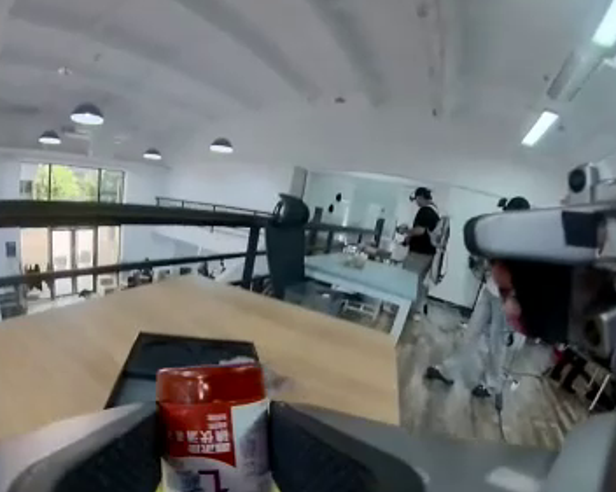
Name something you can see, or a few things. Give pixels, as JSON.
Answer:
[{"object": "bottle", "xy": [214, 473]}]

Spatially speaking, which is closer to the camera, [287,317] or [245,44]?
[287,317]

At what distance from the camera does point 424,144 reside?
18.479ft

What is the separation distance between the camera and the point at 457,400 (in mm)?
2142

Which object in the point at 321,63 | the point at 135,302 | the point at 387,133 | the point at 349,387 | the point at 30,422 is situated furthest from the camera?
the point at 387,133

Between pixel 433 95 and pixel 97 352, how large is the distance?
567.3 centimetres

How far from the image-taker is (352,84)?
5173mm

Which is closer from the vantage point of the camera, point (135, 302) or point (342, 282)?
point (135, 302)

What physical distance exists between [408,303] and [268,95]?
599.1 centimetres

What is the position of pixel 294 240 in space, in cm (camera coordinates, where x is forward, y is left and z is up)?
(160.0, 7.6, 3.2)

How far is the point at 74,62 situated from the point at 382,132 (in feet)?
20.874

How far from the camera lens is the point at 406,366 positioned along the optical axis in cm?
256.2

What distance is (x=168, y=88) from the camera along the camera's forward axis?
514.2 centimetres

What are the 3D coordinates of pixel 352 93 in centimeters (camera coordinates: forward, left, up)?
(558.8, -108.2, 324.0)

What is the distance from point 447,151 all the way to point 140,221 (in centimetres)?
609.3

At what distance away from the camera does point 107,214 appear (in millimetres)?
727

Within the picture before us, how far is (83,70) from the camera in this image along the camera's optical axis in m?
3.550

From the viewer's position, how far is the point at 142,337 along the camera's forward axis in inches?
13.90
